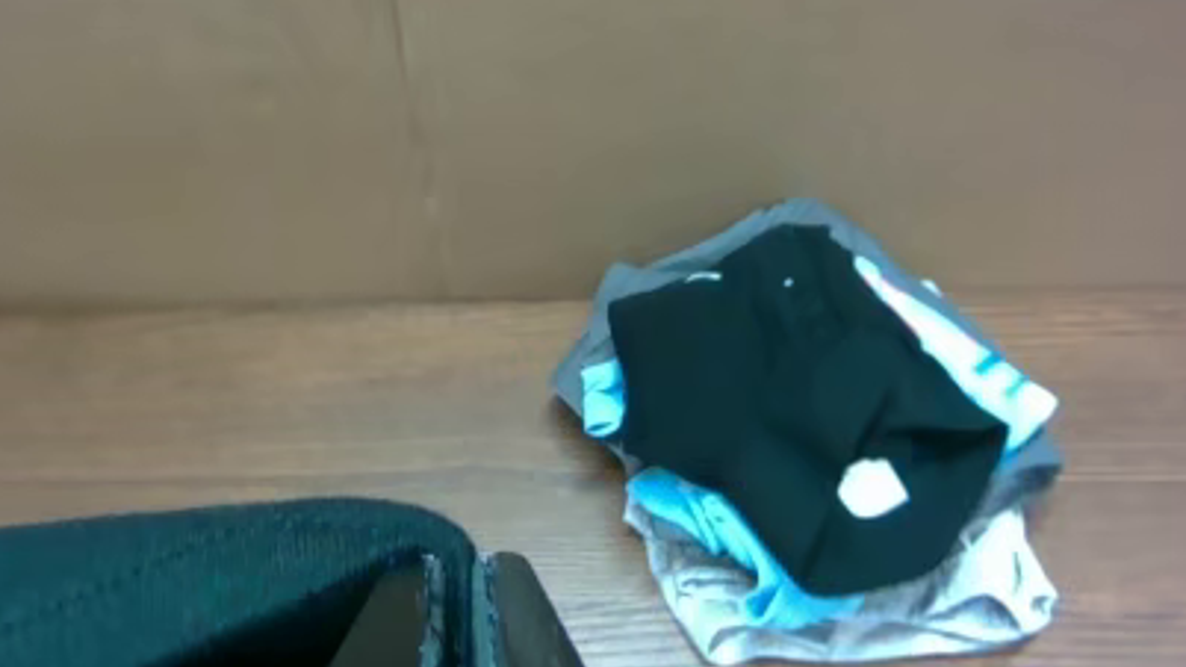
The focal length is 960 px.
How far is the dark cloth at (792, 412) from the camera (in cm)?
53.8
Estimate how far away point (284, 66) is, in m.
0.614
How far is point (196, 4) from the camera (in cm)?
57.9
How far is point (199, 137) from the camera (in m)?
0.666
